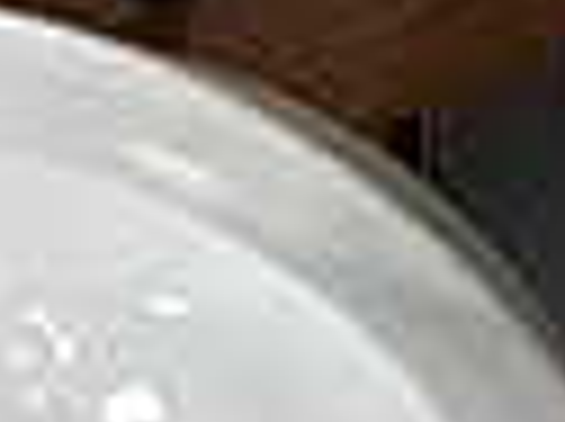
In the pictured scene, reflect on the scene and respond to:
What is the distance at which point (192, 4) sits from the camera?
102.0 centimetres

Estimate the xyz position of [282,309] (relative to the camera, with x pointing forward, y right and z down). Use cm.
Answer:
(14.0, 0.0, 1.7)

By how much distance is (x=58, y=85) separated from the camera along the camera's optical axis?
12.2 centimetres

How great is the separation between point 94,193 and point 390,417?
6.2 cm

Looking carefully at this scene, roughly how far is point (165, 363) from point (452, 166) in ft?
1.795

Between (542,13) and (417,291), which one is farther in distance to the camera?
(542,13)

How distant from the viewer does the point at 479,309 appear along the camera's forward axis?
103mm

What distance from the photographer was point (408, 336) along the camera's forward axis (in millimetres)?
115

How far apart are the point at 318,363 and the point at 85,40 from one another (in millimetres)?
63

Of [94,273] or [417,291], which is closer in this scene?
[417,291]

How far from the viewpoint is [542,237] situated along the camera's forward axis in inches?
21.72

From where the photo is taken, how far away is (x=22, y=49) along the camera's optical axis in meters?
0.121

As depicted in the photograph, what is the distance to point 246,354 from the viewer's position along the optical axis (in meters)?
0.145

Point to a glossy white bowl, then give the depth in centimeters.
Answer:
[85, 381], 15.7 centimeters

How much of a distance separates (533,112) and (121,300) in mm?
516

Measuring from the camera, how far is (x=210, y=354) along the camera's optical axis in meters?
0.148

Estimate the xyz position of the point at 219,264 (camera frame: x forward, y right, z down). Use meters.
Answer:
(0.141, -0.010, 0.009)

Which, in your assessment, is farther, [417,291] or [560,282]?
[560,282]
